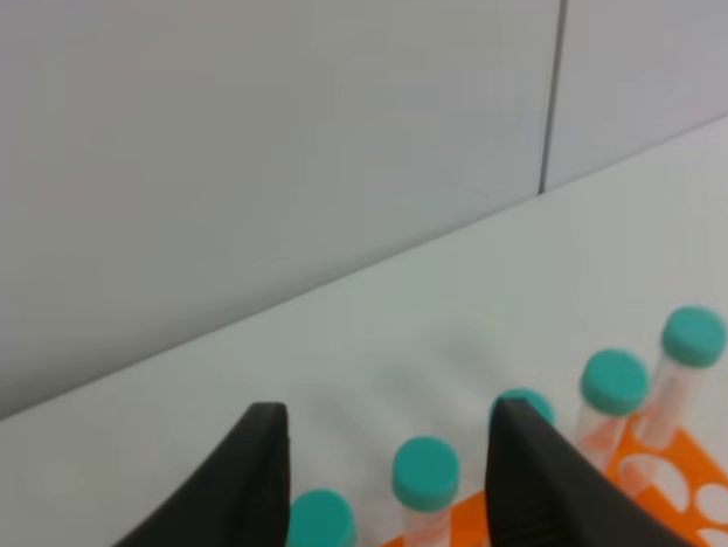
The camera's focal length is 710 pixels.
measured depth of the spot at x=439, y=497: 0.205 m.
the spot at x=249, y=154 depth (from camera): 0.356 m.
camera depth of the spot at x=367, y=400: 0.378 m.
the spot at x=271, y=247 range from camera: 0.405 m.
